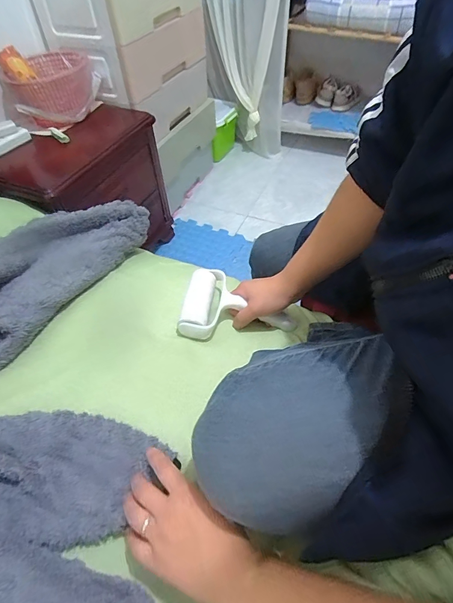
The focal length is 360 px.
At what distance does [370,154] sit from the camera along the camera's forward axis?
1.137ft

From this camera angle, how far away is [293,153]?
1.71 m

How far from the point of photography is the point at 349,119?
1.61m

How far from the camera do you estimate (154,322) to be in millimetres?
549

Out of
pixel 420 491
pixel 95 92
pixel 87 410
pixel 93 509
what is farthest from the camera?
pixel 95 92

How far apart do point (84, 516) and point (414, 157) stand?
443 millimetres

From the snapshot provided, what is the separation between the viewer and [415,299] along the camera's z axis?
0.782ft

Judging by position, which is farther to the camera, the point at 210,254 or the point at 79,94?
the point at 210,254

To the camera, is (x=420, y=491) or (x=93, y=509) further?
(x=93, y=509)

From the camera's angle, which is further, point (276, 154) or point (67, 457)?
point (276, 154)

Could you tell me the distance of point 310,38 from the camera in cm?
154.7

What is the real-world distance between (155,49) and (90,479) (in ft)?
3.76

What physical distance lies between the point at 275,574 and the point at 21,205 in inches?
32.13

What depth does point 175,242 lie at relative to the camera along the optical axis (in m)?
1.33

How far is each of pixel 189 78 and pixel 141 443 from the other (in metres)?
1.25

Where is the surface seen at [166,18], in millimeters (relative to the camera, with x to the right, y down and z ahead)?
(-185, -873, 1062)

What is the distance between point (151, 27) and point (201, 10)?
0.28 meters

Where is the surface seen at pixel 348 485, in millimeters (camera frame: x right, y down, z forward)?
(95, 143, 291)

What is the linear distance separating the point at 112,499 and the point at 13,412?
0.18 meters

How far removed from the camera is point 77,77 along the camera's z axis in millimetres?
911

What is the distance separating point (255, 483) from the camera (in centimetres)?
29.2

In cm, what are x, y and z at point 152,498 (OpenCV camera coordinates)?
(-7.5, 19.7, 37.0)

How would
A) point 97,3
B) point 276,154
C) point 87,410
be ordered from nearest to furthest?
point 87,410, point 97,3, point 276,154
